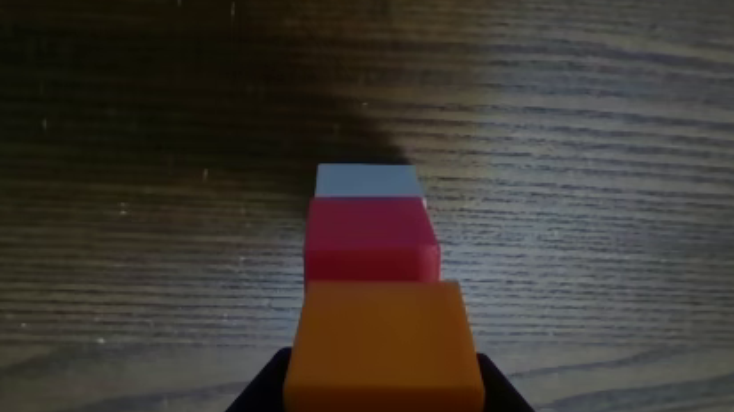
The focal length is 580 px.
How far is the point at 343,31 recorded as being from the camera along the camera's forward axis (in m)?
0.142

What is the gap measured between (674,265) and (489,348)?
61mm

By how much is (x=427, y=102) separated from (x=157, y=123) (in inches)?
2.76

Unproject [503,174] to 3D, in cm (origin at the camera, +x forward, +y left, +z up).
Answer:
(15.8, -3.8, 0.9)

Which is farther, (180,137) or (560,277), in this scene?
(560,277)

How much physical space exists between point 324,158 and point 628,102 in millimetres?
83

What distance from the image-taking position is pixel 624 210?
16.4 centimetres

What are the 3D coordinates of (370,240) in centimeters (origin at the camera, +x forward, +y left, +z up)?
(11.3, -0.1, -0.7)

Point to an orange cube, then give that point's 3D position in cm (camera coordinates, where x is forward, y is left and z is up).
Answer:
(384, 373), at (7.8, -0.2, -2.2)

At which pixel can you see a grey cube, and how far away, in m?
(365, 182), 0.143 m

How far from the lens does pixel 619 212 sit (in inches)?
6.46

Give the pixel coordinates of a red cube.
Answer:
(372, 242)

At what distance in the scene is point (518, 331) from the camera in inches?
6.92

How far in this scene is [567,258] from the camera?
168 millimetres

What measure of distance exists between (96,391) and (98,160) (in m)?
0.072

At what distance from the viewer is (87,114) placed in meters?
0.146

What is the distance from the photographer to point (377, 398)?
7.6 cm

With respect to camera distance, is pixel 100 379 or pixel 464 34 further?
pixel 100 379

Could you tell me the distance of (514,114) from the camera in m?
0.152

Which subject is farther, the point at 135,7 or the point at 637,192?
the point at 637,192
